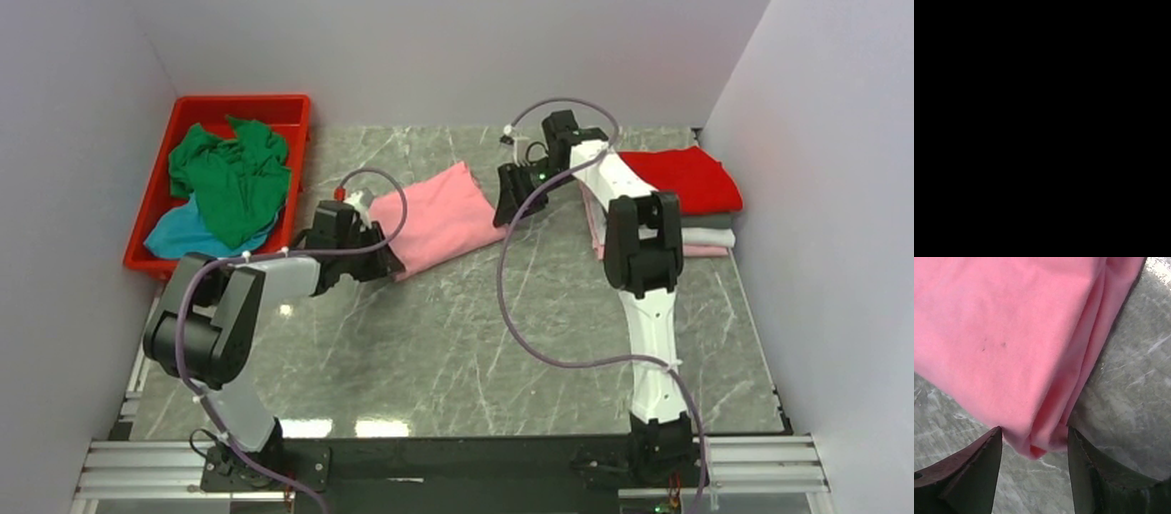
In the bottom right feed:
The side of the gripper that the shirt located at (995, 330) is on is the left.
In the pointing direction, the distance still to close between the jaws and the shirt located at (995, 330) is 4.3 cm.
